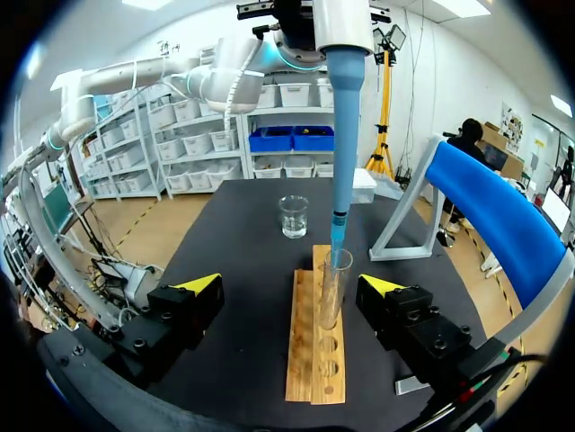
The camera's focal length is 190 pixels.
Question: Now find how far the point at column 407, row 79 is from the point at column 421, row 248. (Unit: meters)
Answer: 2.426

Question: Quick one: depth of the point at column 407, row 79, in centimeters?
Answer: 162.1

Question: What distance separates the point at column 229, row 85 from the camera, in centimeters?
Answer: 26.7

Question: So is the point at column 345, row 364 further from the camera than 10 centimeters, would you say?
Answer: yes

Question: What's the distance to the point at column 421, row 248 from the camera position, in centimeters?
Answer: 36.4

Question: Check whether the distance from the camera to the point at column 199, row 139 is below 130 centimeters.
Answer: no

